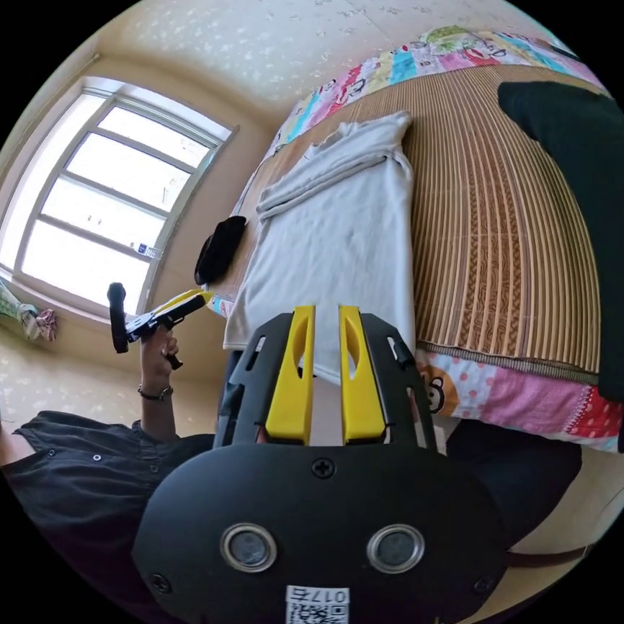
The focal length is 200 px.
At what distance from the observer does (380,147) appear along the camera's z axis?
28.2cm

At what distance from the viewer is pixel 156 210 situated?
1.158m

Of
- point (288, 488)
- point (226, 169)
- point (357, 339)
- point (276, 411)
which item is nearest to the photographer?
point (288, 488)

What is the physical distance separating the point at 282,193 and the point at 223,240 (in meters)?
0.345

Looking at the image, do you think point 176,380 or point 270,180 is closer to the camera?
point 270,180

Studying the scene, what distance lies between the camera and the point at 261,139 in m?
1.318

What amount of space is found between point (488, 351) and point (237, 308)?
1.657 feet

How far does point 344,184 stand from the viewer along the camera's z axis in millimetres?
353

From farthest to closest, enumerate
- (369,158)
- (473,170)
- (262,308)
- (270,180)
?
(270,180) → (262,308) → (369,158) → (473,170)

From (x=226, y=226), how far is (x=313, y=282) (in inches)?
22.45

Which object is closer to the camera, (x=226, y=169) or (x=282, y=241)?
(x=282, y=241)

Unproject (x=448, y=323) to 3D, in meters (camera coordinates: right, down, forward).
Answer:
(0.143, 0.013, 0.183)

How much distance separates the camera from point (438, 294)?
0.654 ft

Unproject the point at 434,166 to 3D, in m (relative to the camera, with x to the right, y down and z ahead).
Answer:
(0.191, -0.230, 0.233)

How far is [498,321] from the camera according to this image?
0.470ft

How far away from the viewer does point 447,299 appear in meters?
0.191

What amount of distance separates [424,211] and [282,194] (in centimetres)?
38.8

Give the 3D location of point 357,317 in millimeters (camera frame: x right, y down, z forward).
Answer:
(25, 3, 108)

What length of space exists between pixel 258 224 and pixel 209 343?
3.520 feet

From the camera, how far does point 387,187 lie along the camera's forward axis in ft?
0.897

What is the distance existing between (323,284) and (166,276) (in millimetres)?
1358

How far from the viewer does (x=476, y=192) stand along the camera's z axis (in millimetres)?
180

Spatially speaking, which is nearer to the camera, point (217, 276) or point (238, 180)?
point (217, 276)
